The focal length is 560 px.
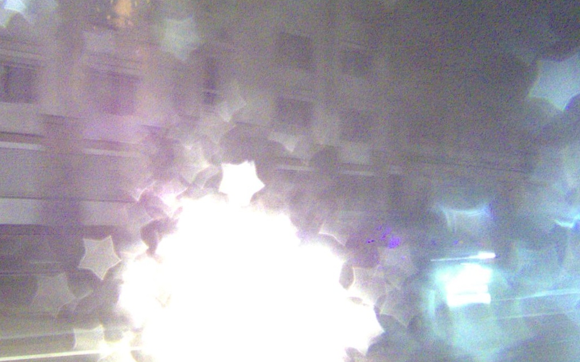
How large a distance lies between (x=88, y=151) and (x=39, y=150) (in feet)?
5.66

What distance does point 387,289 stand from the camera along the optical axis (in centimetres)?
713

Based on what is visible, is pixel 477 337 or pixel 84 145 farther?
pixel 84 145

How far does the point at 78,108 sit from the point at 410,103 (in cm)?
1719

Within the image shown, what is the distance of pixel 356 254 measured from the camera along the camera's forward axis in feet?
28.5

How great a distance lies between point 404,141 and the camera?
29.4 metres

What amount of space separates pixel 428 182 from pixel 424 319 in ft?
77.1

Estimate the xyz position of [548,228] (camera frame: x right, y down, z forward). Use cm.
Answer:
(720, 134, 1747)

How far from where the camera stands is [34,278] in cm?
1216

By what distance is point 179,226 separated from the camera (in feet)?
33.0

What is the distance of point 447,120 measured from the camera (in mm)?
31382

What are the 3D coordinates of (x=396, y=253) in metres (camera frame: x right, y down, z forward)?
(1.39, 0.93, 7.79)

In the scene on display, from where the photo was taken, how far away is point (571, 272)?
17270mm

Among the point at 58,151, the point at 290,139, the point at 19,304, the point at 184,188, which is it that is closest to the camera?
the point at 19,304

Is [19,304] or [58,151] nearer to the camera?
[19,304]

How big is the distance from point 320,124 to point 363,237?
18727 millimetres

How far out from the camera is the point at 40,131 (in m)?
18.1

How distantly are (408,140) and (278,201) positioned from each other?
8680 millimetres

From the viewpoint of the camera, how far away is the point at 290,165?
81.5 ft

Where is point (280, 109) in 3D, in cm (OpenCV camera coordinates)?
(-49, -294, 2482)

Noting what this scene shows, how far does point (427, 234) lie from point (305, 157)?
1750 centimetres

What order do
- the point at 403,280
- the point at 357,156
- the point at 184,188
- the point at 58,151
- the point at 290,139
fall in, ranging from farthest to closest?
1. the point at 357,156
2. the point at 290,139
3. the point at 58,151
4. the point at 184,188
5. the point at 403,280

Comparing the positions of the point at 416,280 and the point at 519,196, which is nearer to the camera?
the point at 416,280
